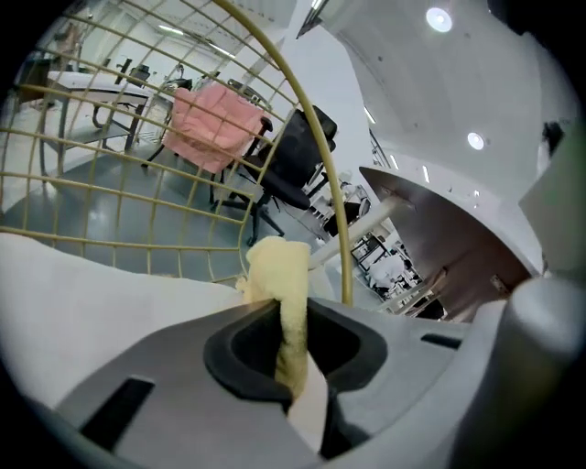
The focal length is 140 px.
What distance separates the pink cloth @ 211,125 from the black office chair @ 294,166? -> 815 mm
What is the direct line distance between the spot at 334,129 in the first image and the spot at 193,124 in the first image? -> 1135 mm
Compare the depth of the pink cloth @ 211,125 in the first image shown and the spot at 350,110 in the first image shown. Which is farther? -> the spot at 350,110 in the first image shown
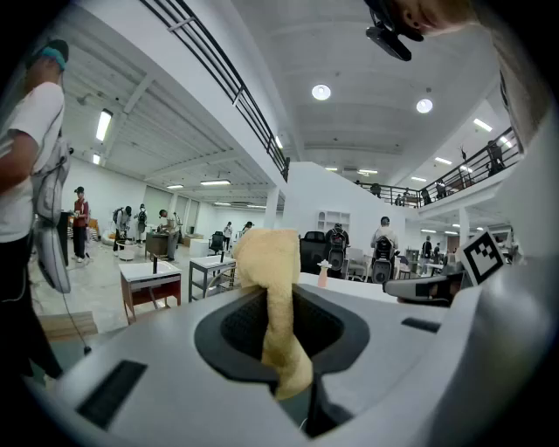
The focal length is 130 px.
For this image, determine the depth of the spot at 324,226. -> 3846 mm
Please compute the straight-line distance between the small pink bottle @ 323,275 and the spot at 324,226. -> 3236 mm
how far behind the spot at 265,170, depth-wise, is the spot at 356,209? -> 917 mm
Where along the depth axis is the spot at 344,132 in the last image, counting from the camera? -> 5172 mm
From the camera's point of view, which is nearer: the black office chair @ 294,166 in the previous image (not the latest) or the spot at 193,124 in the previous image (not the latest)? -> the spot at 193,124 in the previous image (not the latest)
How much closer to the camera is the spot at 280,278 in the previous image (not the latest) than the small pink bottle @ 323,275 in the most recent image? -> 709 mm
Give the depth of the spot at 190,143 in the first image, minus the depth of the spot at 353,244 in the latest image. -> -2931 mm
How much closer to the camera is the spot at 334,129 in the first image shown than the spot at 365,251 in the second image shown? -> 2443 mm
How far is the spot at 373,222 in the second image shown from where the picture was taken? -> 3590 mm
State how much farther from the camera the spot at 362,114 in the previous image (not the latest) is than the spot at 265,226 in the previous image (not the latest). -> 1346 mm
